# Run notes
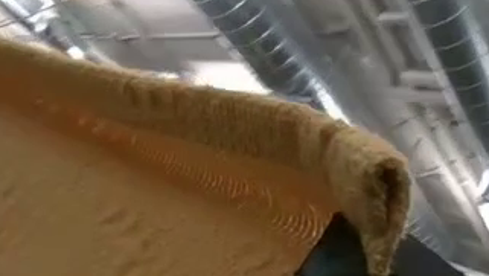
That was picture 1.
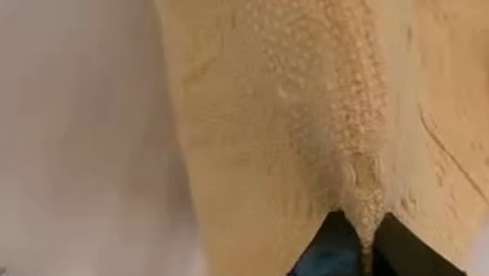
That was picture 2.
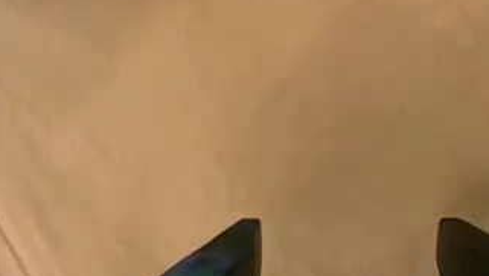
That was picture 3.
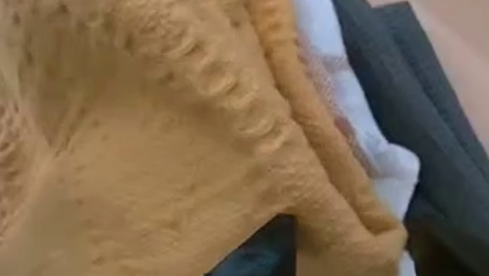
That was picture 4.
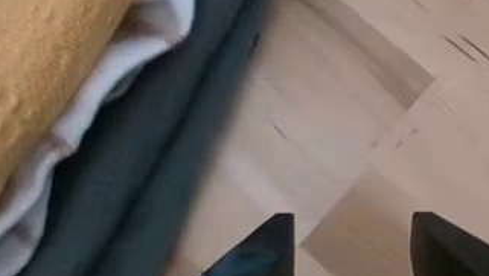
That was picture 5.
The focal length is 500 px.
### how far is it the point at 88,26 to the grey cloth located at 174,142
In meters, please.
approx 0.06 m

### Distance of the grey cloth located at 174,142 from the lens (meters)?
About 0.21 m.

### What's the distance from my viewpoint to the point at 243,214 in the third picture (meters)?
It's about 0.12 m away.

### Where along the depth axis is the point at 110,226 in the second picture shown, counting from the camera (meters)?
Close to 0.21 m.

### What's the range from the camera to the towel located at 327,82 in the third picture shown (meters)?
It's about 0.11 m away.

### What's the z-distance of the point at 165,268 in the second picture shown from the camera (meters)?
Roughly 0.22 m from the viewpoint.

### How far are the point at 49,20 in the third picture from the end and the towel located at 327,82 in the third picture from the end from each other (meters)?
The distance is about 0.07 m.

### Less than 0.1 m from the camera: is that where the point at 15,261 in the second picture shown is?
No

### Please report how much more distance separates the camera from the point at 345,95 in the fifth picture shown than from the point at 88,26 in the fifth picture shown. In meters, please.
Around 0.03 m deeper.

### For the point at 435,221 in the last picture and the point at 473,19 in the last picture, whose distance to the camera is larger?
It's the point at 473,19 in the last picture.

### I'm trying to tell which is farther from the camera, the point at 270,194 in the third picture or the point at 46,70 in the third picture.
Farther: the point at 46,70 in the third picture

